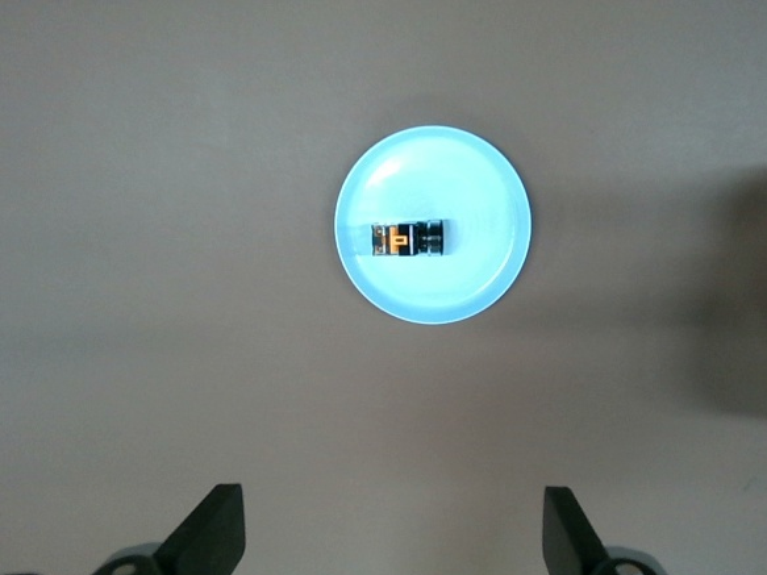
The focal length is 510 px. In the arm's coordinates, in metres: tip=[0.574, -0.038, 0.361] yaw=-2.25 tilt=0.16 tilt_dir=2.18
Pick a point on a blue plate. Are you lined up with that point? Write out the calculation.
Blue plate: pixel (487, 270)
Going straight down, the gripper lands at: (430, 297)
Gap right in the picture ≈ 0.056 m
Gap up in the picture ≈ 0.027 m
Picture right, in the arm's axes = (cos(yaw), sin(yaw)) = (cos(-2.25), sin(-2.25)) = (-0.628, -0.778)
Picture up, in the arm's axes = (-sin(yaw), cos(yaw)) = (0.778, -0.628)
Move = gap right × picture right + gap up × picture up = 0.056 × (-0.628, -0.778) + 0.027 × (0.778, -0.628) = (-0.014, -0.061) m
Goal = tip + move = (0.574, -0.038) + (-0.014, -0.061) = (0.560, -0.099) m
Distance to move = √((-0.014)² + (-0.061)²) = 0.063 m
Lined up (within 0.02 m)? 0.063 ≥ 0.02, so no
